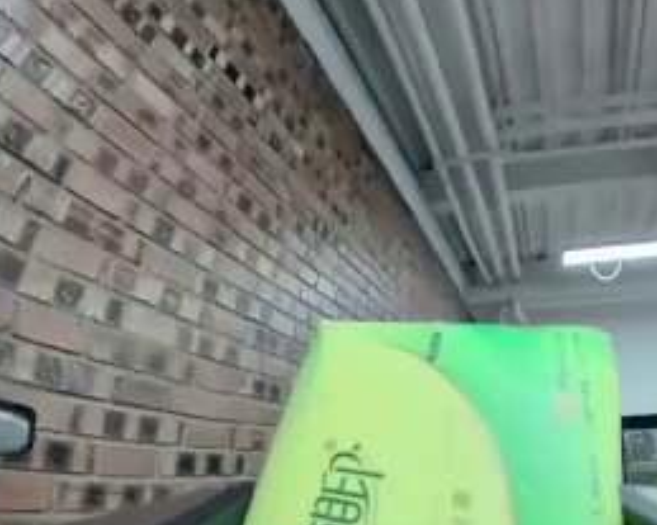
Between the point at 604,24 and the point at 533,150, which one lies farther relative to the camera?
the point at 533,150

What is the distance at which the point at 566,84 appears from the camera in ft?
5.694

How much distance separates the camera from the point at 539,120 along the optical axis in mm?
1936

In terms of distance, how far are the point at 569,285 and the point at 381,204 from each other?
7.043ft

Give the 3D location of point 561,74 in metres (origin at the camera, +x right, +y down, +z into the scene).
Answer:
(1.178, -1.044, 1.695)

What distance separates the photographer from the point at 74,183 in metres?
0.608

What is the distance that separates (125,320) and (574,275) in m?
3.325

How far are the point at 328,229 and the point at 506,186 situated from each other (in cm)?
143.4

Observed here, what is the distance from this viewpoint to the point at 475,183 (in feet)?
6.579

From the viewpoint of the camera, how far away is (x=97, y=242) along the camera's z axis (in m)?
0.634

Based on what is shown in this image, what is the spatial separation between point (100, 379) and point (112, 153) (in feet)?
1.271

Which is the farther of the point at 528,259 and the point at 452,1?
the point at 528,259

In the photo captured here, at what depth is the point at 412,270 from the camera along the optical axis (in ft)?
6.710

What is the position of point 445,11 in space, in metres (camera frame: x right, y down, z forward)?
(0.488, -1.196, 1.591)

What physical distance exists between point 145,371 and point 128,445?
0.435ft

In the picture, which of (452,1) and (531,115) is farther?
(531,115)

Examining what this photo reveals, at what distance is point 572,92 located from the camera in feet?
5.793

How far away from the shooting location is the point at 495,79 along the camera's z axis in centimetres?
184.5

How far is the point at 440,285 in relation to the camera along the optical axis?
99.91 inches

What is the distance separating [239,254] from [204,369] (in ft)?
0.932

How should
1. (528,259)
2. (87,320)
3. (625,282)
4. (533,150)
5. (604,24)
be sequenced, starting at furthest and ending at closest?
(528,259), (625,282), (533,150), (604,24), (87,320)

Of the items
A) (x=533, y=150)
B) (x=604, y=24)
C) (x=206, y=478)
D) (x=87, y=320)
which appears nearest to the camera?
(x=87, y=320)

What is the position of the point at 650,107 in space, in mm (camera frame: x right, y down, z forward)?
(1660, -902, 1533)
